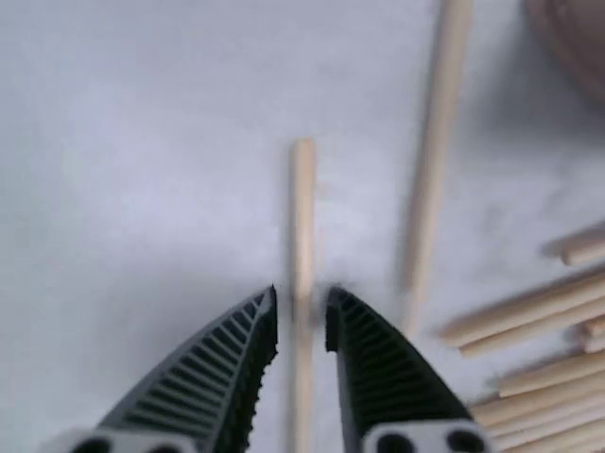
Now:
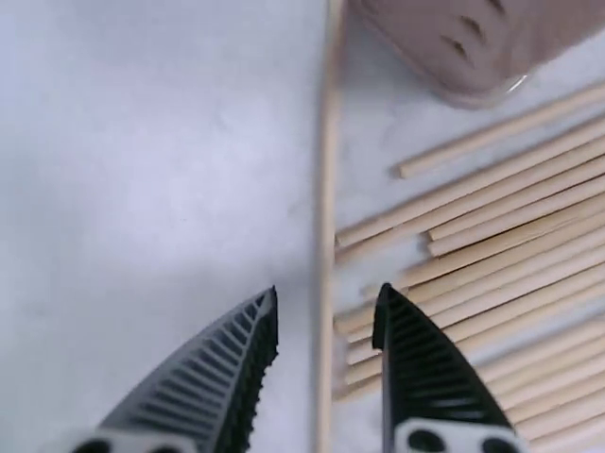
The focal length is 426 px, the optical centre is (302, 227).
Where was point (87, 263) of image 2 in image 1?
[141, 344]
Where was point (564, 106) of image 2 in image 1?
out of view
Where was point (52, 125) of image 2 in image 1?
[62, 151]
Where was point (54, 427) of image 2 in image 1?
out of view
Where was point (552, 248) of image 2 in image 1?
out of view
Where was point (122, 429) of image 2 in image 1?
on the gripper
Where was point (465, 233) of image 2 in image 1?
out of view
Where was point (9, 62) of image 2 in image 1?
out of view
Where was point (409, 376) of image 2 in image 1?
on the gripper
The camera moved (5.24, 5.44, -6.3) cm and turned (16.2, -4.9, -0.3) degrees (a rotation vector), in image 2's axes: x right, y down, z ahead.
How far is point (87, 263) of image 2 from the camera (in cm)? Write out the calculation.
Same point in image 1: (141, 344)
Lens distortion: small
With the camera's turn undone = (141, 344) rotated by (-16.2, 4.9, 0.3) degrees = (163, 482)
Shift in y = 482 - 263 = 219 px
Pixels from centre = 482 - 227 = 255 px
Depth = (focal length * move down - pixels from centre * move ahead) / shift = (426 * 5.44 - 255 * (-6.3)) / 219 = (2317.44 - (-1606.5)) / 219 = 3923.94 / 219 = 17.9 cm
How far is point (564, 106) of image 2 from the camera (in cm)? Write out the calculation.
Same point in image 1: out of view, so can't triangulate
Depth by eye: about 15.2 cm
